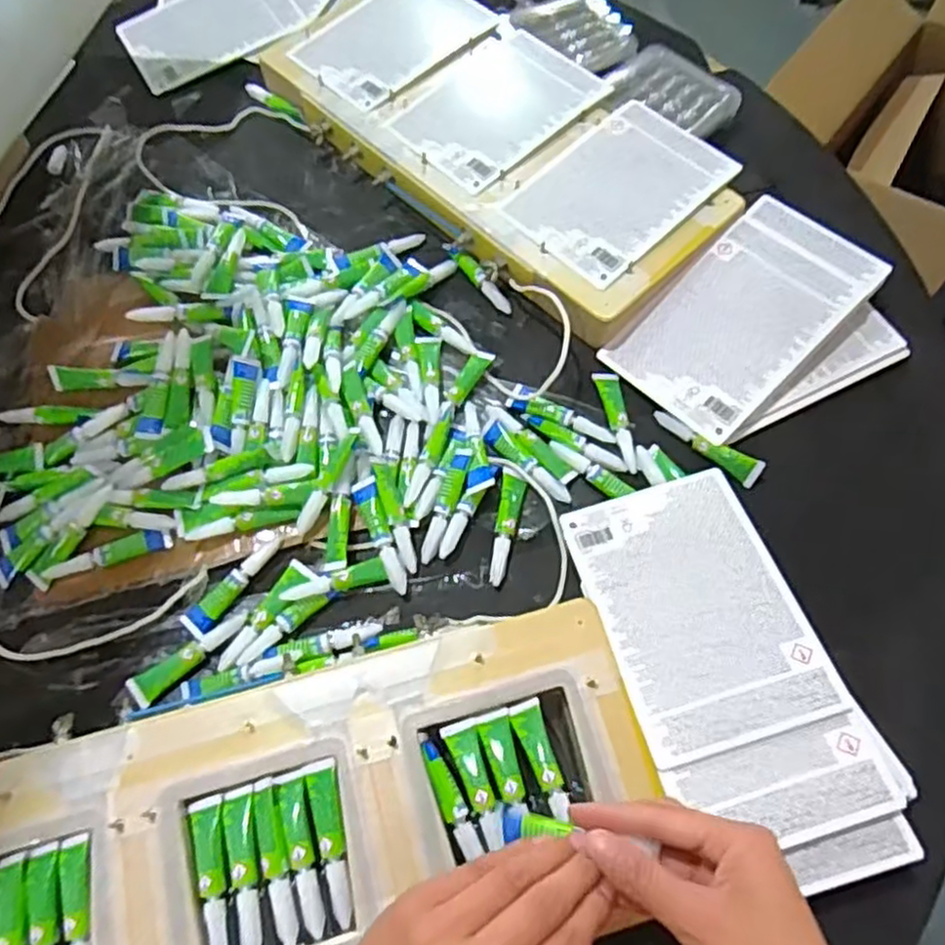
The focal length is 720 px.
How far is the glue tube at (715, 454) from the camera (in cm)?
51.1
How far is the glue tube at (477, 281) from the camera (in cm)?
58.2
